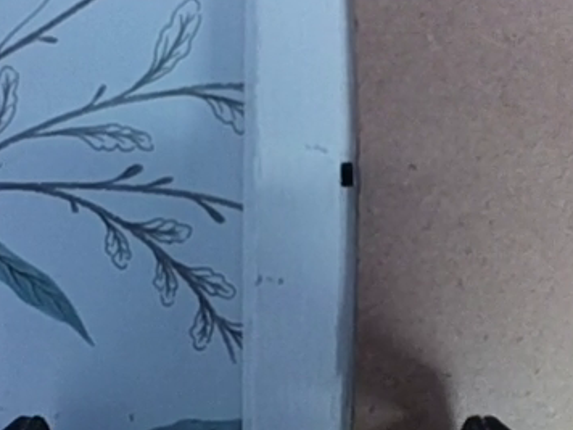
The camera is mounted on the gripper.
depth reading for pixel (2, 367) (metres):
0.098
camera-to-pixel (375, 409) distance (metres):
0.113
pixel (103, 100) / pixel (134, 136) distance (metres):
0.009
